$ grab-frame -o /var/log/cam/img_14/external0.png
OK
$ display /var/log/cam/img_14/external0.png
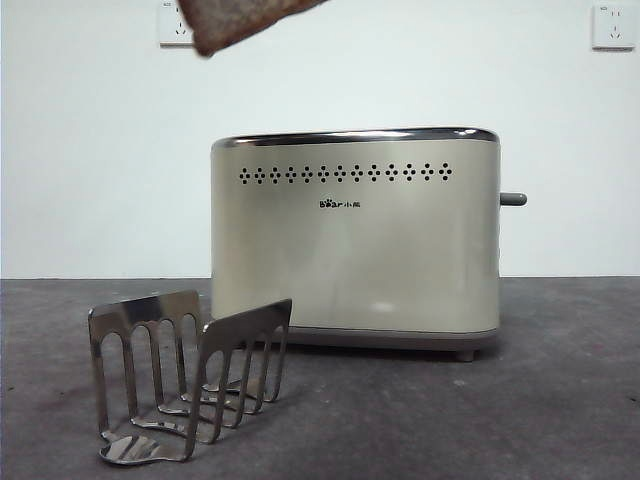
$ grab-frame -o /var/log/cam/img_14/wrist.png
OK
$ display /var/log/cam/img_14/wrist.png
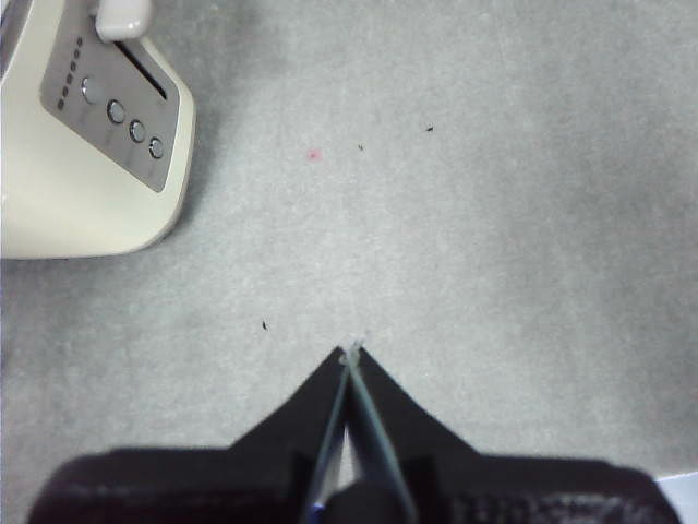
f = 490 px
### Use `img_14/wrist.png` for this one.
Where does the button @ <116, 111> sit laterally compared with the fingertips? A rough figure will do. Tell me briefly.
14 cm to the left to line up with the button @ <116, 111>.

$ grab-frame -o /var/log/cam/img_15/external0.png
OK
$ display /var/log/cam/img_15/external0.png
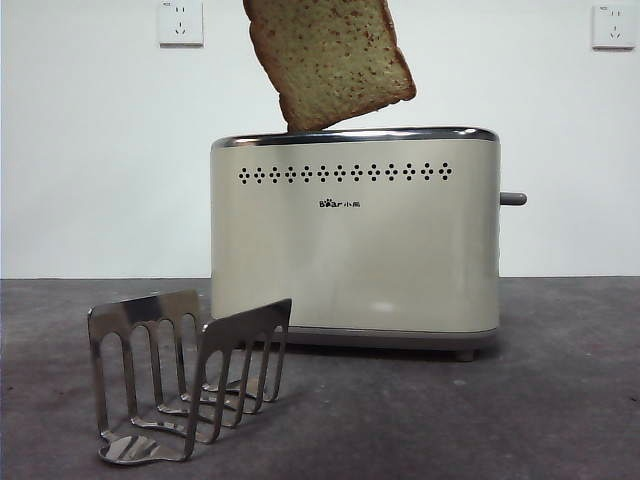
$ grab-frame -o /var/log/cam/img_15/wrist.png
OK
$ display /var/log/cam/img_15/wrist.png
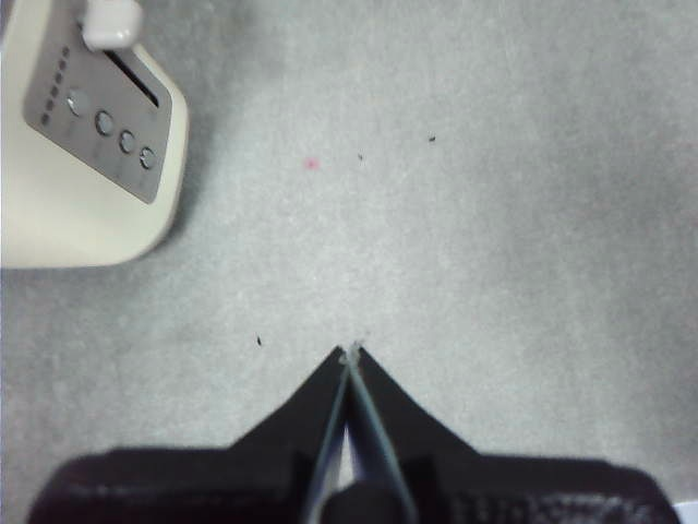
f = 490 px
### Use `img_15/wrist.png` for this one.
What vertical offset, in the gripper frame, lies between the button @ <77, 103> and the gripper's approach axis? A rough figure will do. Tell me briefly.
Estimate: 6 cm up.

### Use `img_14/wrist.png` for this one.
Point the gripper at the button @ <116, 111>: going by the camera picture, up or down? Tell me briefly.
Move up in the image.

